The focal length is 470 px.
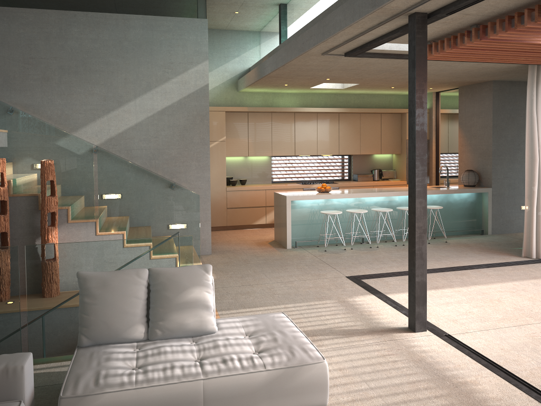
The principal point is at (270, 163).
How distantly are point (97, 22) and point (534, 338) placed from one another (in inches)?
269

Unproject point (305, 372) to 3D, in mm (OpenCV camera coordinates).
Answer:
(218, 1297, 2897)

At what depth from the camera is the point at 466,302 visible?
17.1 feet

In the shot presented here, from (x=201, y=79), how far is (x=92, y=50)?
1664 millimetres

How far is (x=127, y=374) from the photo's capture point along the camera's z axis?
279 centimetres

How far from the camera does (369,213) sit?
27.9 ft

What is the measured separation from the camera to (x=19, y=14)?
6.76m

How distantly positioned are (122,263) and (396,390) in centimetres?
236

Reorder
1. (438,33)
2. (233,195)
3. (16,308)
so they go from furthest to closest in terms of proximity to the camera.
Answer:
(233,195) → (438,33) → (16,308)

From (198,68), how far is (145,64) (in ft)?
2.67

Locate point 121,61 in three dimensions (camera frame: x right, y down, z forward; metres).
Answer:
(-2.27, -1.56, 7.14)

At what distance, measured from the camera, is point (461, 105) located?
385 inches

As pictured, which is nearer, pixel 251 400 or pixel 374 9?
pixel 251 400

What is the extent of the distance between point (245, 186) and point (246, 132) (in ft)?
3.85

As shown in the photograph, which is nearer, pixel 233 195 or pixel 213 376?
pixel 213 376

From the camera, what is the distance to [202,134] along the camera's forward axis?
7495mm

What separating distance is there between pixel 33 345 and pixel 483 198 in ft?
26.5

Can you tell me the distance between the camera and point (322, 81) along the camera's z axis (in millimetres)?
8719

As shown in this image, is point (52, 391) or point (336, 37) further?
point (336, 37)

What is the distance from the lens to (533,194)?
277 inches

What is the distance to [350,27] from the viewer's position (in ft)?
15.6

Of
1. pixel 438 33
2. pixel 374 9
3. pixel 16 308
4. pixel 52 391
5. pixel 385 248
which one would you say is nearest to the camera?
pixel 52 391

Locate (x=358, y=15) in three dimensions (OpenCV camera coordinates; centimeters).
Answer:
(84, -142, 445)
